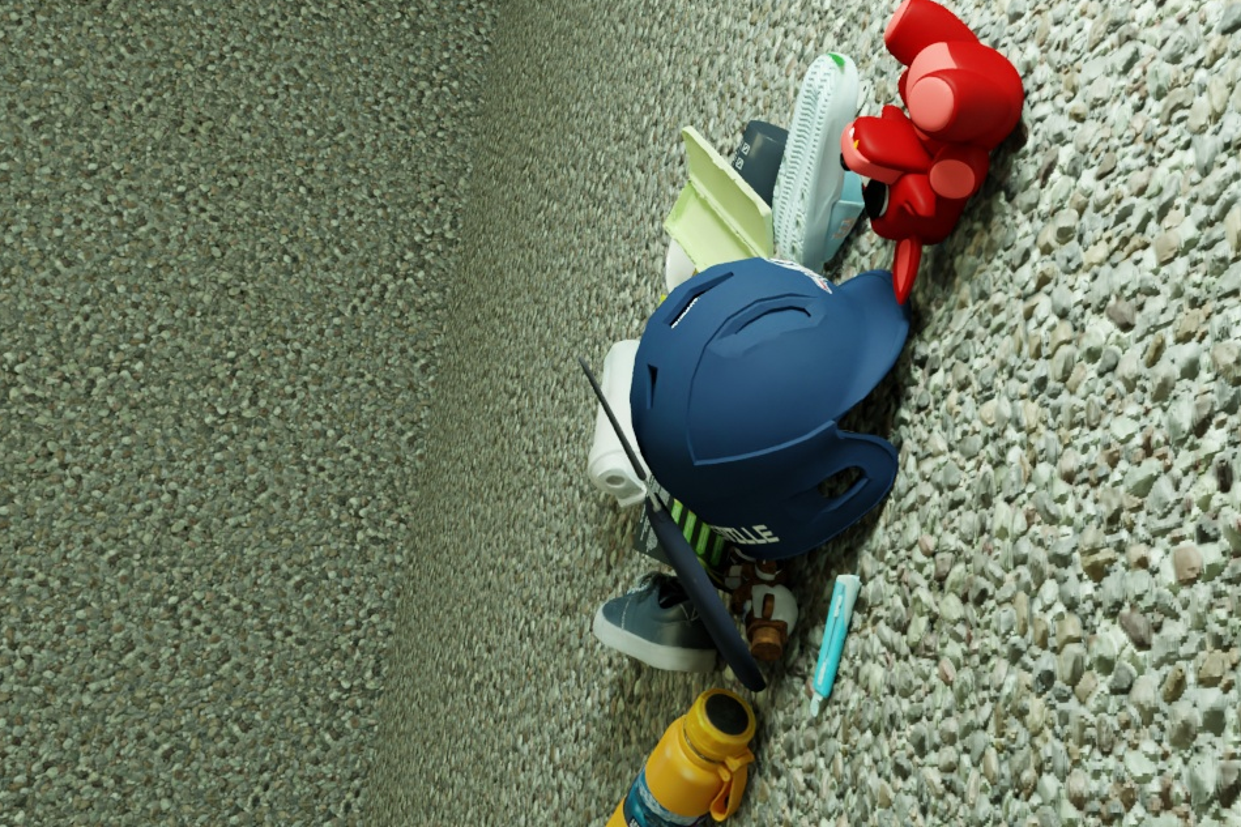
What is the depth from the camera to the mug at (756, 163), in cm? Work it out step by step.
Opposite edges: (782, 127), (764, 202)
True span parallel to the image plane ≈ 8.3 cm
Span in pixels = √((782 − 764)² + (202 − 127)²) = 77 px
Focal length ≈ 1200 px
Depth = focal length × true span ÷ span in pixels = 1200 × 8.3 ÷ 77 = 129.4 cm
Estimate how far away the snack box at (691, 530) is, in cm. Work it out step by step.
Opposite edges: (641, 517), (729, 590)
True span parallel to the image plane ≈ 11.4 cm
Span in pixels = √((729 − 641)² + (590 − 517)²) = 114 px
Depth = focal length × true span ÷ span in pixels = 1200 × 11.4 ÷ 114 = 120.0 cm
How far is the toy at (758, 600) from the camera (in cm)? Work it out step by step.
Opposite edges: (732, 549), (783, 657)
True span parallel to the image plane ≈ 10.8 cm
Span in pixels = √((783 − 732)² + (657 − 549)²) = 119 px
Depth = focal length × true span ÷ span in pixels = 1200 × 10.8 ÷ 119 = 108.9 cm
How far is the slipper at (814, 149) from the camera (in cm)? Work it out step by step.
Opposite edges: (850, 57), (804, 265)
True span parallel to the image plane ≈ 20.0 cm
Span in pixels = √((850 − 804)² + (265 − 57)²) = 213 px
Depth = focal length × true span ÷ span in pixels = 1200 × 20.0 ÷ 213 = 112.7 cm
